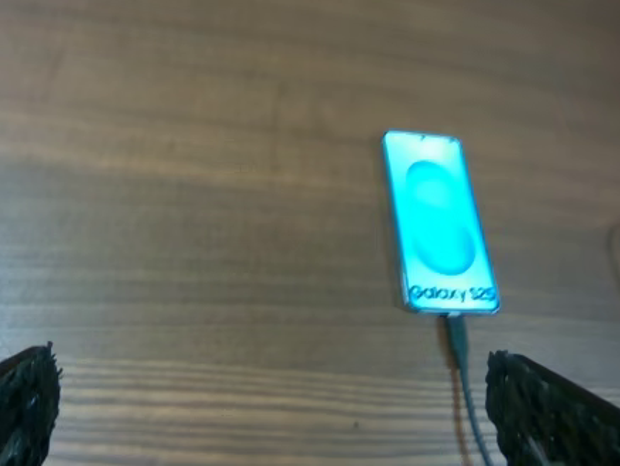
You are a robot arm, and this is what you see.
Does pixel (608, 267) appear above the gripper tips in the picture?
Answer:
Yes.
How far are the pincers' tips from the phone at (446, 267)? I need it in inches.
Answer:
I'd put it at 10.0 inches.
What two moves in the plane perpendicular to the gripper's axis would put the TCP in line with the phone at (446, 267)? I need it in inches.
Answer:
It's 4.6 inches to the right and 4.1 inches down in the gripper's frame.
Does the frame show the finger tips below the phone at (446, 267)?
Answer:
Yes.
